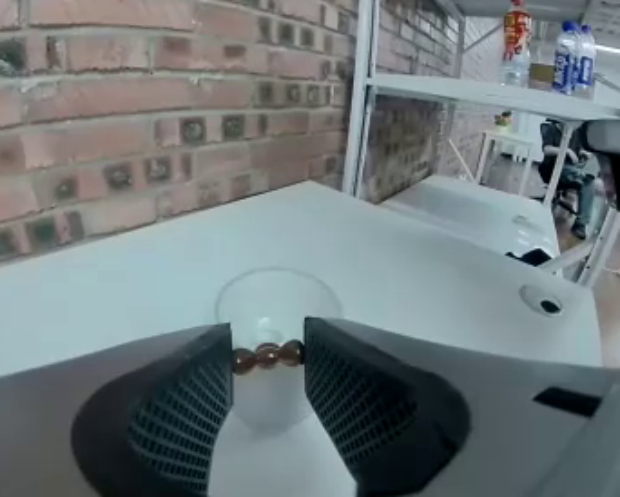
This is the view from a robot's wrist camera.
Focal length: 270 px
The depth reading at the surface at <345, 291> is 346 millimetres.
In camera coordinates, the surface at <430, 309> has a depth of 330 millimetres.
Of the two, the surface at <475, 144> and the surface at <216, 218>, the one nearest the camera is the surface at <216, 218>.
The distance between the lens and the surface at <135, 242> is 363 millimetres.
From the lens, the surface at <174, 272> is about 326 millimetres away.
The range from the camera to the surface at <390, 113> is 859 millimetres.
